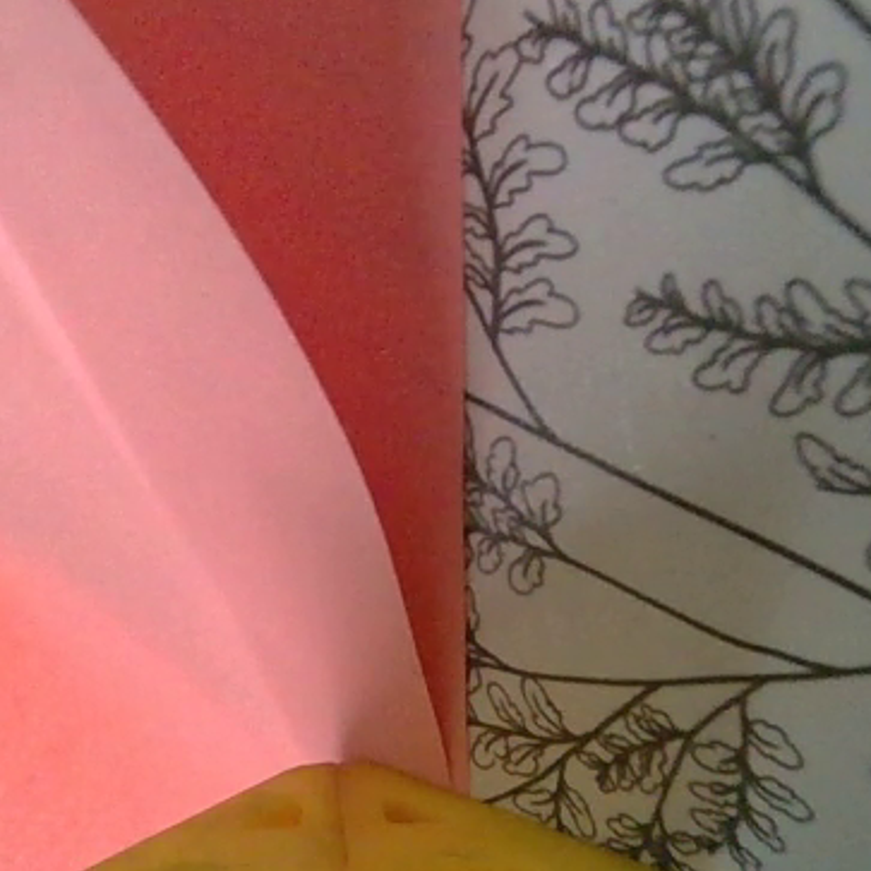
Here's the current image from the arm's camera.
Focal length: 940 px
Question: how far forward along the approach axis is the pink sheet at column 178, row 627 relative to the finger tips
Answer: 1.9 centimeters.

Question: left or right for the pink sheet at column 178, row 627
Answer: Left.

